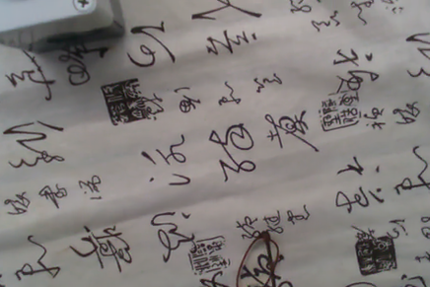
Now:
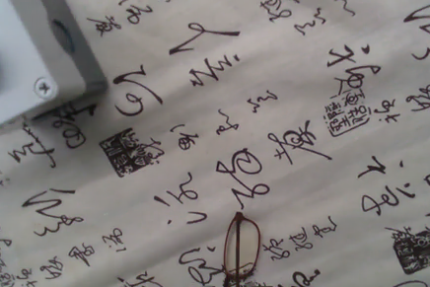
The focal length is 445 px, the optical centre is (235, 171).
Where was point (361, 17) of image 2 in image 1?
[370, 27]
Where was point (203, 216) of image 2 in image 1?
[187, 180]
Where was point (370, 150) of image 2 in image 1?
[353, 150]
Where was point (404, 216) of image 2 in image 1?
[371, 218]
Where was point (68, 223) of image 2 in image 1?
[47, 160]
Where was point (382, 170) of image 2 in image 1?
[359, 171]
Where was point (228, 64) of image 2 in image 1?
[245, 40]
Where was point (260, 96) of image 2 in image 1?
[267, 77]
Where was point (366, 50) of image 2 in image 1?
[369, 58]
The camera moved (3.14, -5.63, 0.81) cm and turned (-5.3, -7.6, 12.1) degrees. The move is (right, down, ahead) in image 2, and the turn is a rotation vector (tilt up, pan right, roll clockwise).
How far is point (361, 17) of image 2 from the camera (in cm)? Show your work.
Match in image 1: (370, 27)
Lens distortion: small
Without the rotation = (370, 27) rotated by (5.3, 7.6, -12.1) degrees = (402, -62)
Parallax in y = -62 - 17 = -79 px
Pixels from centre = -62 - 171 = -233 px
Depth = (focal length · move down - pixels from centre · move ahead) / parallax = (445 · (-5.63) - (-233) · 0.81) / (-79) = (-2505.35 - (-188.73)) / (-79) = -2316.62 / (-79) = 29.3 cm
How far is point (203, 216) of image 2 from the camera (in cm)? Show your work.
Match in image 1: (187, 180)
Lens distortion: small
Without the rotation = (187, 180) rotated by (5.3, 7.6, -12.1) degrees = (244, 143)
Parallax in y = 143 - 216 = -73 px
Pixels from centre = 143 - 171 = -28 px
Depth = (focal length · move down - pixels from centre · move ahead) / parallax = (445 · (-5.63) - (-28) · 0.81) / (-73) = (-2505.35 - (-22.68)) / (-73) = -2482.67 / (-73) = 34.0 cm
